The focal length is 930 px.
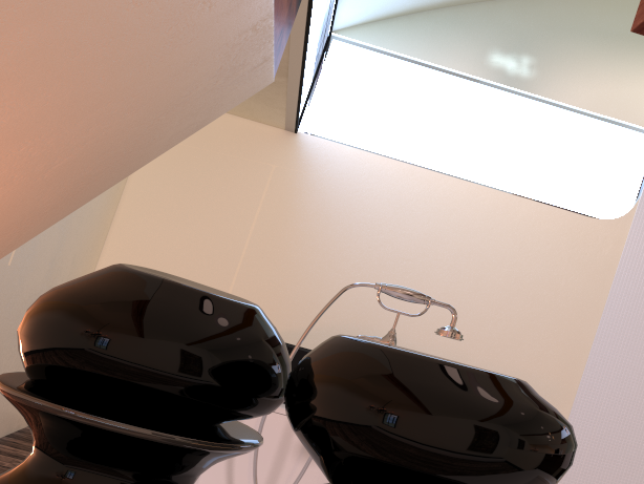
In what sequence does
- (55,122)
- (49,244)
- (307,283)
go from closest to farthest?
(55,122), (49,244), (307,283)

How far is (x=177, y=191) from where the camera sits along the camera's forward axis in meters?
5.26

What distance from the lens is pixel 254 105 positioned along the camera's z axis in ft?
16.2

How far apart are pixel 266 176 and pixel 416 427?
5.00m

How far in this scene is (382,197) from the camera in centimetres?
531

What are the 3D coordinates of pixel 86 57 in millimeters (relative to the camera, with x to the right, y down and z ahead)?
(-439, -343, 1787)

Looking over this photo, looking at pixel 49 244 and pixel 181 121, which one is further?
pixel 49 244

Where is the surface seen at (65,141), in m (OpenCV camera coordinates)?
(-0.58, -0.23, 2.15)

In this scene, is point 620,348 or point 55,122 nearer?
point 55,122

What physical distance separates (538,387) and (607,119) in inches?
64.1

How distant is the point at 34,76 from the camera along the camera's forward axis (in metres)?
1.71

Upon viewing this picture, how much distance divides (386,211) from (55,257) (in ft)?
6.25

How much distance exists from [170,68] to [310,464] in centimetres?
100

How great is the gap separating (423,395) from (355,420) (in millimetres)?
26

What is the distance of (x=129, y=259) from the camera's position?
5200mm

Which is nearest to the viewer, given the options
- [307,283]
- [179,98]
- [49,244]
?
[179,98]

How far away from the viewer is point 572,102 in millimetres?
5440

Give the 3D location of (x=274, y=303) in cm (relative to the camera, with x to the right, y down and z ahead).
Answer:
(-27, 35, 522)

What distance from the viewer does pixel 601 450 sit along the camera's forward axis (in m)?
5.24

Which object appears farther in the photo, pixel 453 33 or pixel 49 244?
pixel 453 33

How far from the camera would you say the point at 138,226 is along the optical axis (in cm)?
522

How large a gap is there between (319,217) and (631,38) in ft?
7.03

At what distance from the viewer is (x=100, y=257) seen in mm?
5193
